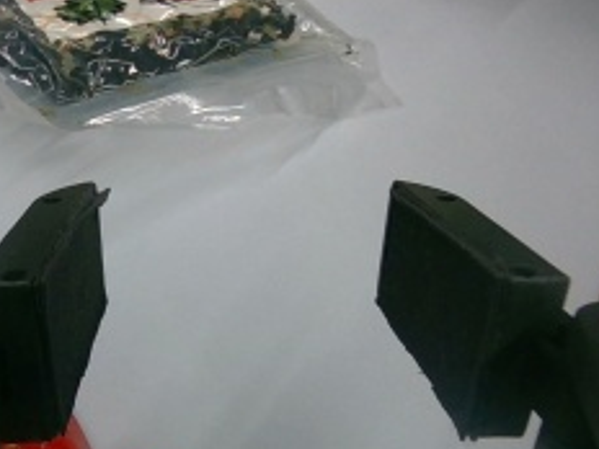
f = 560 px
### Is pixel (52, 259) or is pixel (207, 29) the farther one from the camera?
pixel (207, 29)

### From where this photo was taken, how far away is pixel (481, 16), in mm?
about 350 millimetres

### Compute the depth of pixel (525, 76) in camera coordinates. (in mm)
about 318 millimetres

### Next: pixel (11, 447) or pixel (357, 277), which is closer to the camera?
pixel (11, 447)

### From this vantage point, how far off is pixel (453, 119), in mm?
about 280 millimetres

